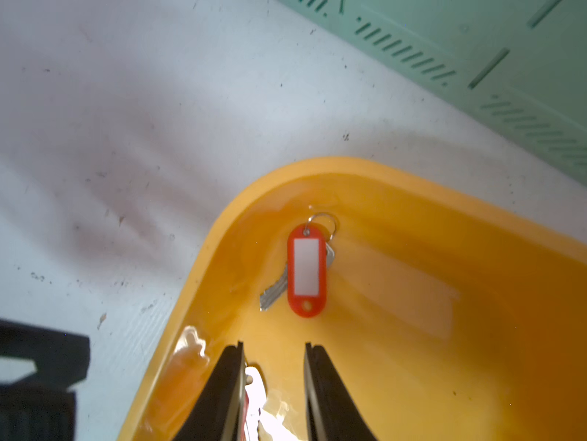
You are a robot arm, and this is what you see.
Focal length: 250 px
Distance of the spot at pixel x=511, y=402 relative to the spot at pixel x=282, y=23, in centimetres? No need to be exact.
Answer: Best guess: 24 cm.
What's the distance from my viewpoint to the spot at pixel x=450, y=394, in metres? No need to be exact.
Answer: 0.13 m or so.
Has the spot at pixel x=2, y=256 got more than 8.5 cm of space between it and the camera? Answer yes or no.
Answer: Yes
